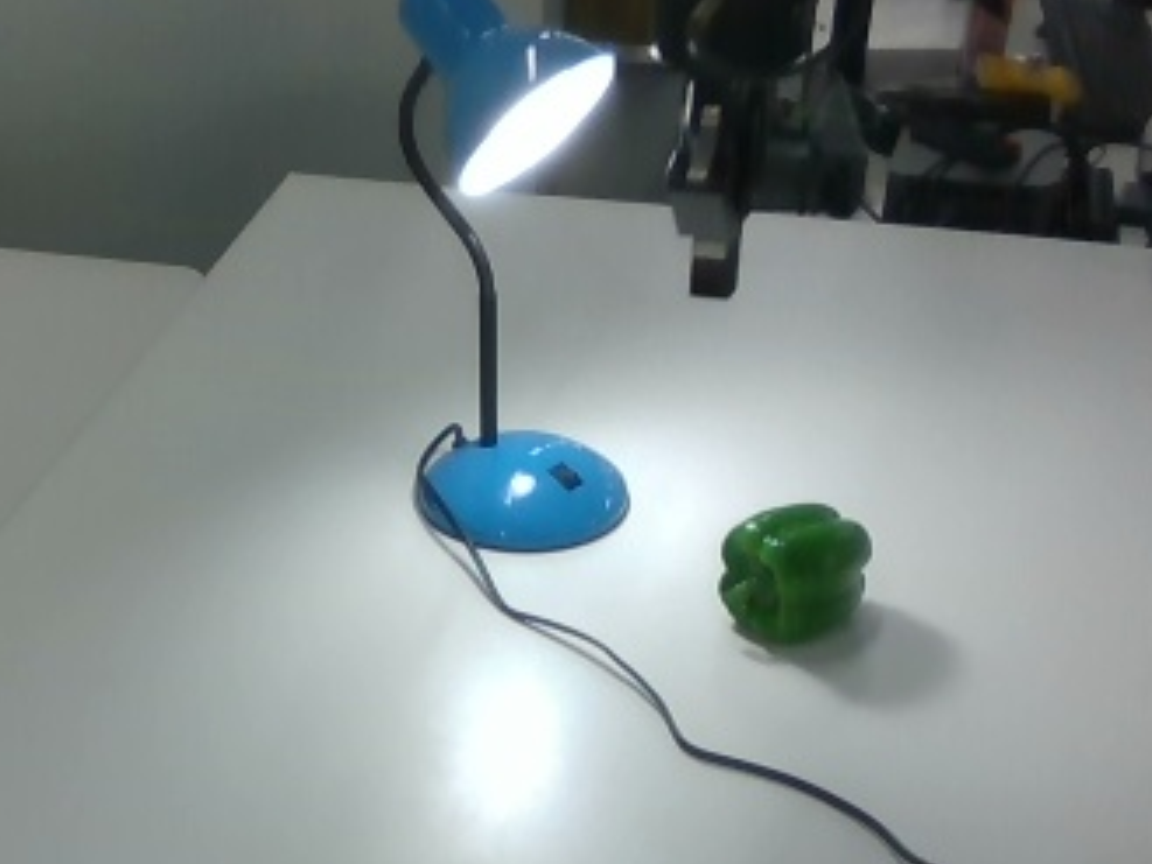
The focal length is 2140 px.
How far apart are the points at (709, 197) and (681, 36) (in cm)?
7.4
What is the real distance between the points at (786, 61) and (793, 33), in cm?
1.3
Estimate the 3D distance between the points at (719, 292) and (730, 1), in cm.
15.7
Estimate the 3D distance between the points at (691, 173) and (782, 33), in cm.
7.2
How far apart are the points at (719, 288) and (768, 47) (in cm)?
13.3
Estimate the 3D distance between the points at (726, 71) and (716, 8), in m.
0.03
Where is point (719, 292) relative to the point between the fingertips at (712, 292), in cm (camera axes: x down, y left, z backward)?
0.4, 0.0, 1.6
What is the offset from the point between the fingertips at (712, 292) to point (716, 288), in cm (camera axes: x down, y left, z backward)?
0.2, 0.2, 1.8
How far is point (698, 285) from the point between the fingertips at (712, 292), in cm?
1.8
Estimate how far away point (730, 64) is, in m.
0.98
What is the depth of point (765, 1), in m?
0.96
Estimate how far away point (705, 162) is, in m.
0.99
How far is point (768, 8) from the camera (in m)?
0.96
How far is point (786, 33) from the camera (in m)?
0.97
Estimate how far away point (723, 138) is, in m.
1.00
